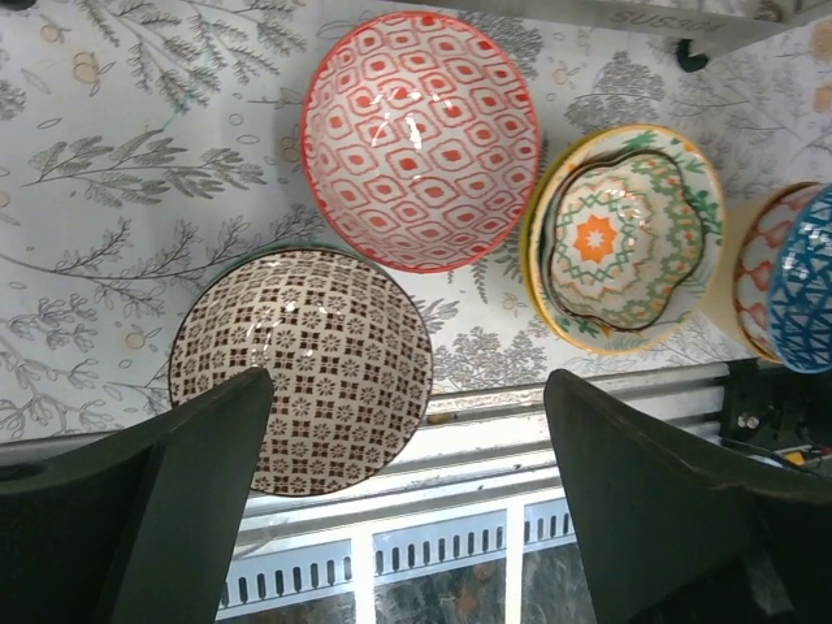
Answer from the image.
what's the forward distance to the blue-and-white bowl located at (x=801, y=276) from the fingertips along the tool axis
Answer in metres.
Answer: I'd say 0.11 m.
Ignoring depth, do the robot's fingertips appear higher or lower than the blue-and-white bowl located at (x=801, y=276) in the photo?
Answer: In the photo, the robot's fingertips appear lower than the blue-and-white bowl located at (x=801, y=276).
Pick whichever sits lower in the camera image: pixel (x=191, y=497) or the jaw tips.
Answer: In the camera image, pixel (x=191, y=497) appears lower than the jaw tips.
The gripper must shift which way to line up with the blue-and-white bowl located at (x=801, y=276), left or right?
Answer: Should be right.
